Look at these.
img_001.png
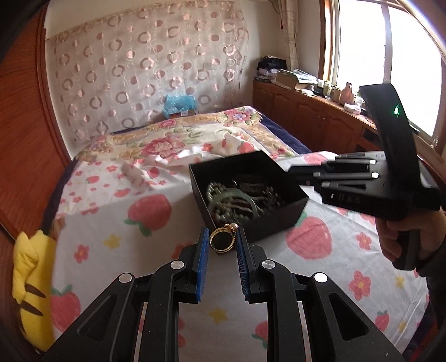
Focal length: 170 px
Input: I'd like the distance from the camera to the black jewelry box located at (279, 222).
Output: 20.2 cm.
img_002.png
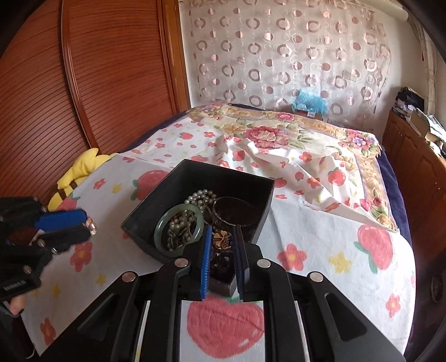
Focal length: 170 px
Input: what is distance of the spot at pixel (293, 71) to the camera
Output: 134.9 cm.
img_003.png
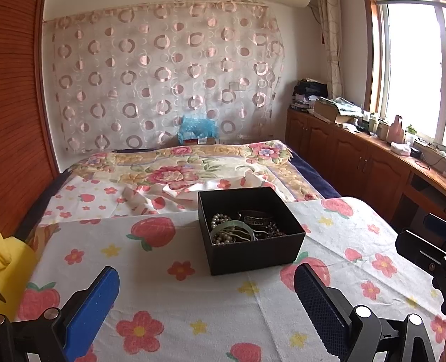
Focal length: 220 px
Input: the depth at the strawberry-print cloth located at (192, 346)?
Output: 17.3 cm.
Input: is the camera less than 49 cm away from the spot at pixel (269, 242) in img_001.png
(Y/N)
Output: Y.
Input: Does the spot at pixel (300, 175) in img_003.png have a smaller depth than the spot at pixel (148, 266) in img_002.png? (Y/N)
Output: N.
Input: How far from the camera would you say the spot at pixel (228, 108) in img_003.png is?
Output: 205.6 cm.
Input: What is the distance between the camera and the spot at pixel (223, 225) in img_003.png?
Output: 32.0 cm.
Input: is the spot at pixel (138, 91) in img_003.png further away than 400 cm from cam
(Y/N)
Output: N.
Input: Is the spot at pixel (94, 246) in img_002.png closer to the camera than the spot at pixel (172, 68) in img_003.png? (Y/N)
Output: Y.
